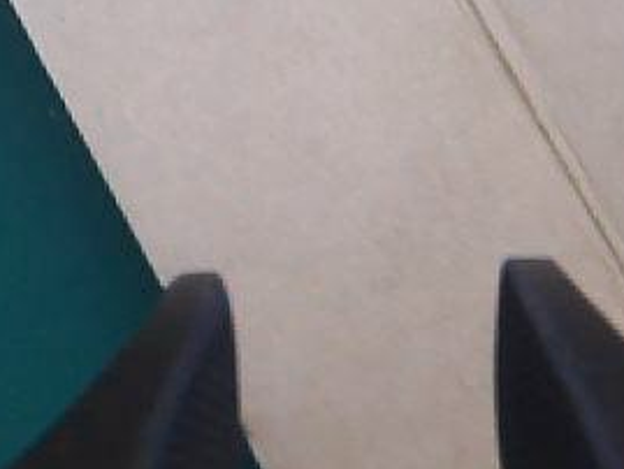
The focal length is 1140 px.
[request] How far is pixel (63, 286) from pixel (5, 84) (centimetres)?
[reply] 5.7 centimetres.
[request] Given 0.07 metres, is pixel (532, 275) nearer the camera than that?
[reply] No.
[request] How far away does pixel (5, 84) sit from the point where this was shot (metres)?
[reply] 0.313 metres.
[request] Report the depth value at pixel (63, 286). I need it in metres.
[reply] 0.311 metres.
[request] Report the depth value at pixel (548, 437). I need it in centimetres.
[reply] 9.8 centimetres.
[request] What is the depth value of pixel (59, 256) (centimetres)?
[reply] 31.1 centimetres.
